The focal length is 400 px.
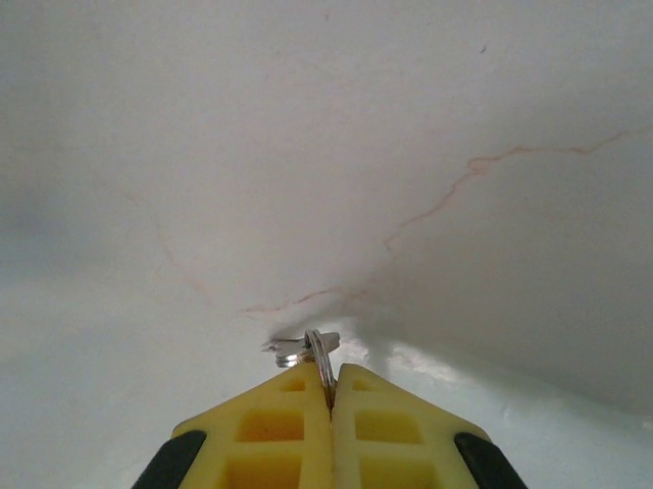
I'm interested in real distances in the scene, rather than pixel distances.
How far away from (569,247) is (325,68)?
71mm

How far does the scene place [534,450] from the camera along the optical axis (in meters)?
0.096

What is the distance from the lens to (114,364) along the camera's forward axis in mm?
173

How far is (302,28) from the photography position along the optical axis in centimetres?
10.2

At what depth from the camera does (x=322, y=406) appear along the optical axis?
7.2cm

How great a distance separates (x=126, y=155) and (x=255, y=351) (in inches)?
3.31

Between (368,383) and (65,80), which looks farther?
(65,80)

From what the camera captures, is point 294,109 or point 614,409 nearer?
point 614,409

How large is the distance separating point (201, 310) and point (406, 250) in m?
0.078

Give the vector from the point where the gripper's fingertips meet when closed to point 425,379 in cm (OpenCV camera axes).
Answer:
(2.6, 0.2, 1.2)

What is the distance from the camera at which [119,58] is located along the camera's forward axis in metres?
0.135

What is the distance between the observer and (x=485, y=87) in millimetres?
86

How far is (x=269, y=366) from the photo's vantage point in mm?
130

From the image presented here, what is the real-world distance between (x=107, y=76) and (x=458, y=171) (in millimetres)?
125

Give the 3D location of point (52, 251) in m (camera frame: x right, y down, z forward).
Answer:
(-0.122, 0.004, 0.178)

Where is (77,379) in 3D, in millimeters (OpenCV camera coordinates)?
(-119, 66, 191)

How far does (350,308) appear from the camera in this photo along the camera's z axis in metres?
0.112

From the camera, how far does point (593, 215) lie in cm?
8.1

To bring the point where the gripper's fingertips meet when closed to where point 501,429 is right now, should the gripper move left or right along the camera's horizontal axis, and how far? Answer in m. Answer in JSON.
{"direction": "right", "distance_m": 0.043}

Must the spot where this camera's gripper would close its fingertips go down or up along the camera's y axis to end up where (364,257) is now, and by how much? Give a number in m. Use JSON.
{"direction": "up", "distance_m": 0.030}

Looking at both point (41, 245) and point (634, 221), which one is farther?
point (41, 245)

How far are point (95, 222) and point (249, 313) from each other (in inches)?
3.14

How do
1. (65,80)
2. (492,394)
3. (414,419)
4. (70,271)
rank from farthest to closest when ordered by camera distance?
(70,271)
(65,80)
(492,394)
(414,419)

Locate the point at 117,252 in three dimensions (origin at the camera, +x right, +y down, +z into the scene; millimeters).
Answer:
(-81, 4, 156)

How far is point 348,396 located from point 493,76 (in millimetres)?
72

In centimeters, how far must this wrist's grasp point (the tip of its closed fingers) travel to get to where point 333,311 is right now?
2.6

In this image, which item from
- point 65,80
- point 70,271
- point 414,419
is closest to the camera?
point 414,419
